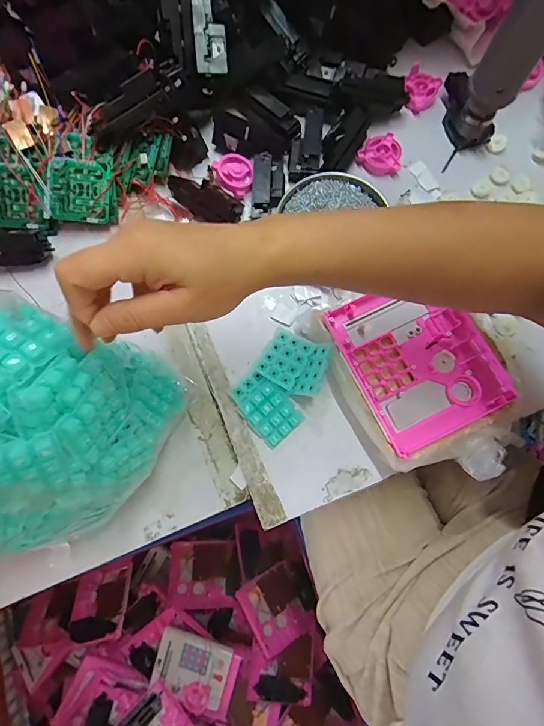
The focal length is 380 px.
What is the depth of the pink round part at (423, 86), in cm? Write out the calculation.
Opposite edges: (436, 76), (413, 114)
Real size ~ 5.9 cm
Size in pixels = sqrt((436 - 413)**2 + (114 - 76)**2) = 44 px
Depth = focal length * real size / size in pixels = 380 * 5.9 / 44 = 51.0 cm
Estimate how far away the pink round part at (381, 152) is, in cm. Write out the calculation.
Opposite edges: (356, 154), (402, 154)
Real size ~ 5.9 cm
Size in pixels = 402 - 356 = 46 px
Depth = focal length * real size / size in pixels = 380 * 5.9 / 46 = 48.7 cm
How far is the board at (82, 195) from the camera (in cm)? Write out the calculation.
Opposite edges: (79, 159), (79, 223)
Real size ~ 7.7 cm
Size in pixels = 223 - 159 = 64 px
Depth = focal length * real size / size in pixels = 380 * 7.7 / 64 = 45.7 cm
